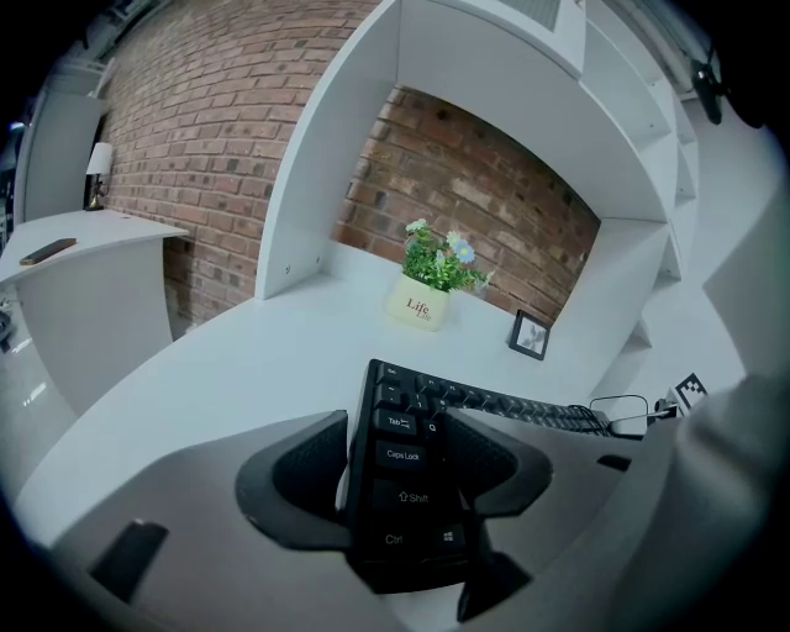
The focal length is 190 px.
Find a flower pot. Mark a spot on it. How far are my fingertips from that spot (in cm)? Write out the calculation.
Where the fingertips would meet: pixel (409, 401), depth ~ 11.0 cm
Flower pot: pixel (417, 303), depth ~ 31.5 cm
Forward = object depth - fingertip depth = 31.5 - 11.0 = 20.5 cm
Right of the fingertips ~ 2.9 cm
Down from the fingertips ~ -7.5 cm
Total distance = sqrt(forward**2 + right**2 + down**2) = sqrt(20.5**2 + 2.9**2 + (-7.5)**2) = 22.0 cm
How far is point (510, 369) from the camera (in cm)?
34.6
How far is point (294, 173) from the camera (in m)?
0.17
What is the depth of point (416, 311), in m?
0.32
